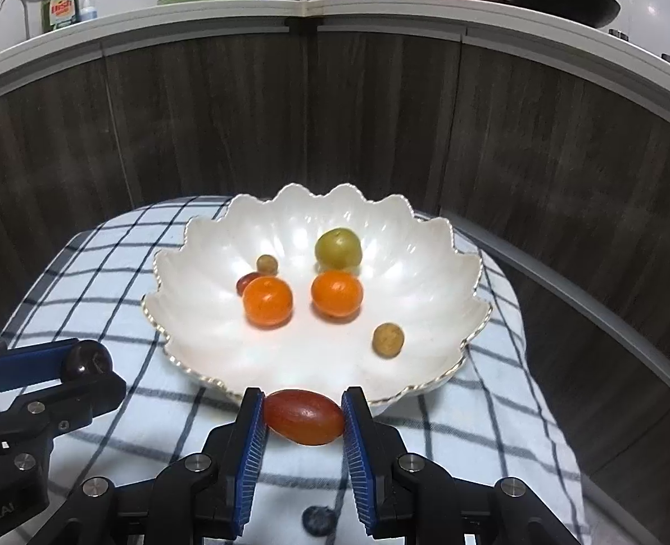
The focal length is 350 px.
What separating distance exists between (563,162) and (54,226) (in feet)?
2.807

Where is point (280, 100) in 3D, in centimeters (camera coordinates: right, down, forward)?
(-11.7, -39.4, 71.6)

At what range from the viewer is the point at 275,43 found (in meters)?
0.625

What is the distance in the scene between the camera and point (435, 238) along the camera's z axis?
1.101 ft

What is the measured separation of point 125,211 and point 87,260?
0.253 metres

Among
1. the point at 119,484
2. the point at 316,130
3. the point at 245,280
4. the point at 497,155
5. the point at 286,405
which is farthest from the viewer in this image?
the point at 316,130

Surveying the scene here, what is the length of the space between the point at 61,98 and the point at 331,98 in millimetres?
547

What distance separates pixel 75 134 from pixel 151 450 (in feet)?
1.788

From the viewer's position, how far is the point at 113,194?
0.550 m

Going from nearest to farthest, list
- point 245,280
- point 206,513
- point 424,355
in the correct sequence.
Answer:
point 206,513
point 424,355
point 245,280

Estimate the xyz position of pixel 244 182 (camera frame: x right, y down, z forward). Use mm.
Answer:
(-205, -210, 760)

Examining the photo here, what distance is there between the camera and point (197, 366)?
218mm

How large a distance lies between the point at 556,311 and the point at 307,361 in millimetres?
467

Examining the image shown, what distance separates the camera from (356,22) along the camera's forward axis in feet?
1.825

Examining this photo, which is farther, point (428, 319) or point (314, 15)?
point (314, 15)

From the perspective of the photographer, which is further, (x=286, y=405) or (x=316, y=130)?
(x=316, y=130)

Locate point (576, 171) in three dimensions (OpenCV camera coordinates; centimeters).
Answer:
(35.4, -15.4, 40.1)

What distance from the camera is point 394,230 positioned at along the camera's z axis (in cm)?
36.7

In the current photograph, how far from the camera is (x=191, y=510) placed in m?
0.055

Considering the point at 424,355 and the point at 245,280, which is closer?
the point at 424,355

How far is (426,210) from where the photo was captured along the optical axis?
652 mm

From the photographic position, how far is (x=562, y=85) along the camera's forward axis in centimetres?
35.8

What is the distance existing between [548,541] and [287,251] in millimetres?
361
